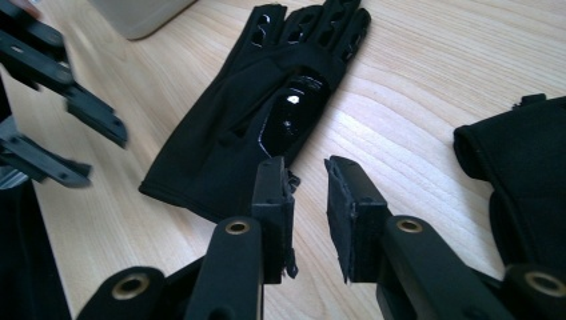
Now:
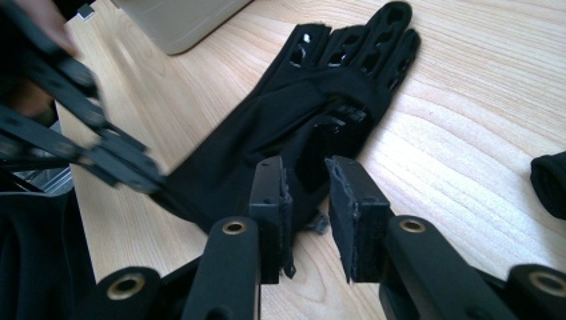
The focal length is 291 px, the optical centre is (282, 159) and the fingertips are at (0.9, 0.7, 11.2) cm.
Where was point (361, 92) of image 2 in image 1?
[317, 64]
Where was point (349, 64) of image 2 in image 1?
[307, 40]
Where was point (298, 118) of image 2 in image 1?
[263, 94]
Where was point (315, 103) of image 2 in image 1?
[277, 78]
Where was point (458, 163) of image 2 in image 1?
[396, 135]
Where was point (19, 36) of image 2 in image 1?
out of view
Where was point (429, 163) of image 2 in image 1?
[372, 136]
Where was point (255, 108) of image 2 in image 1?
[224, 90]
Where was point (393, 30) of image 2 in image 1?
[345, 9]
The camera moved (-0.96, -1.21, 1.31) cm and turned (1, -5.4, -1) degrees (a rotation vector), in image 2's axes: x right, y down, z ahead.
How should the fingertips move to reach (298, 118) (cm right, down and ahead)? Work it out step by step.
Same point in image 1: (263, 94)
Lens distortion: small, but the parallax is too slight for a reliable depth
Estimated depth: about 18.9 cm
Right of the camera = (x - centre x) * depth / focal length = (298 - 282) * 18.9 / 291 = 1.0 cm
Down from the camera = (y - centre y) * depth / focal length = (118 - 159) * 18.9 / 291 = -2.7 cm
From the fingertips = (right, down, depth) - fingertips = (1.0, -2.7, 18.9) - (0.9, 0.7, 11.2) = (0.1, -3.4, 7.7) cm
Is that point where the fingertips would close? no
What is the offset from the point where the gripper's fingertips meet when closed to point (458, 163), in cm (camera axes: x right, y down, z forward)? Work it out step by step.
Same point in image 1: (396, 135)
Lens distortion: small
With the camera's turn undone = (396, 135) rotated by (-1, 5.4, 1) degrees = (429, 142)
Parallax in x = 429 - 458 = -29 px
Pixels from centre = 429 - 282 = 147 px
Depth = (focal length * move right - pixels from centre * move ahead) / parallax = (291 * (-0.96) - 147 * 1.31) / (-29) = (-279.36 - 192.57) / (-29) = -471.93 / (-29) = 16.3 cm
Right of the camera = (x - centre x) * depth / focal length = (458 - 282) * 16.3 / 291 = 9.9 cm
Down from the camera = (y - centre y) * depth / focal length = (163 - 159) * 16.3 / 291 = 0.2 cm
From the fingertips = (right, down, depth) - fingertips = (9.9, 0.2, 16.3) - (0.9, 0.7, 11.2) = (9.0, -0.5, 5.1) cm
Is that point where the fingertips would close? no
